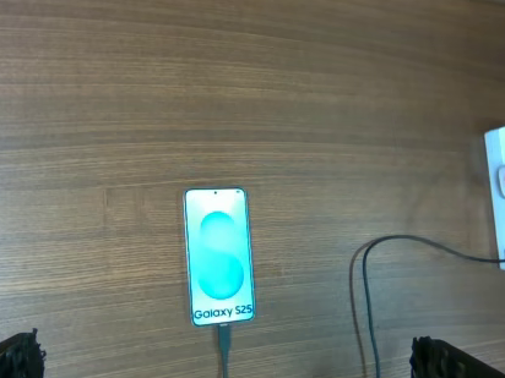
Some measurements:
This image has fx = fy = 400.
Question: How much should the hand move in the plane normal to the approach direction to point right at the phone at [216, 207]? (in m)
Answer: left 0.020, then down 0.111

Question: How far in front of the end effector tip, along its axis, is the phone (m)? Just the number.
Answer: 0.324

